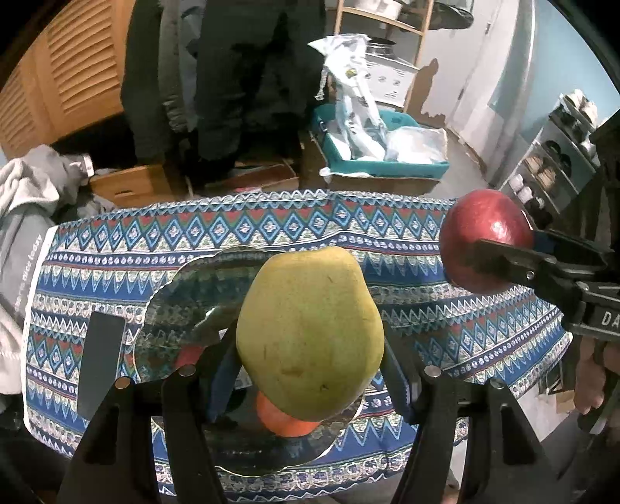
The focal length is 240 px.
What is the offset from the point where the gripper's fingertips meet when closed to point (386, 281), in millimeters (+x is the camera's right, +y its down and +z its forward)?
(103, -8, 171)

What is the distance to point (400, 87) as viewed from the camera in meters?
0.576

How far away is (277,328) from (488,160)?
1.951 metres

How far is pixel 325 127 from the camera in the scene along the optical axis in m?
0.501

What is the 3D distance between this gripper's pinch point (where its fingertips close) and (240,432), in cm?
17.9

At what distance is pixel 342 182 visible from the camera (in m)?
0.513

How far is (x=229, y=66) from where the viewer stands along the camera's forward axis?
0.306 m

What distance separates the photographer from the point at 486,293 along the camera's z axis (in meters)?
0.119

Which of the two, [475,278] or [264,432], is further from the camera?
[264,432]

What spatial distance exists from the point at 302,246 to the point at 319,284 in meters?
0.246

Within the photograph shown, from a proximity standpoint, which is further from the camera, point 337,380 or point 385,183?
point 385,183

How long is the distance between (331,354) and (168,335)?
25.8 cm

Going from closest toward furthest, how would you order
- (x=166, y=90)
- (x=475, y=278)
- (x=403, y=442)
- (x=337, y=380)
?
(x=337, y=380), (x=475, y=278), (x=403, y=442), (x=166, y=90)

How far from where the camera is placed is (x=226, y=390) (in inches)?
3.01

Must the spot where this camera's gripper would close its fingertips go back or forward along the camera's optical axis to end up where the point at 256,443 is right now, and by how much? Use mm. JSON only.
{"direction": "forward", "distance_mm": 62}

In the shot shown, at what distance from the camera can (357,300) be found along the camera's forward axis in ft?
0.270

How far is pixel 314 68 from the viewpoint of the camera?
397 millimetres

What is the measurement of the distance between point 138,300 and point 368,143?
572mm

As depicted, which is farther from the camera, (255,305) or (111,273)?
(111,273)

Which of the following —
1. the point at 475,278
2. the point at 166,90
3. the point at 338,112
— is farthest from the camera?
the point at 338,112

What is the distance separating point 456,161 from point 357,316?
1699 mm

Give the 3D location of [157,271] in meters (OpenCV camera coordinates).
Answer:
(-0.211, 0.014, 0.284)

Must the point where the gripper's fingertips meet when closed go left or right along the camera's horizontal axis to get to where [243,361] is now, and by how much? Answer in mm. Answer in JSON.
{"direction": "left", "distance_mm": 26}

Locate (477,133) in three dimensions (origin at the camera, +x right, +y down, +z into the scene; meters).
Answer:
(1.282, -0.969, 1.267)

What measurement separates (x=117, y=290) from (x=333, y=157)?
1.583 ft

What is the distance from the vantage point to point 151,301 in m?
0.222

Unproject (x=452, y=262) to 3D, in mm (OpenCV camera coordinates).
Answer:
(86, 1, 124)
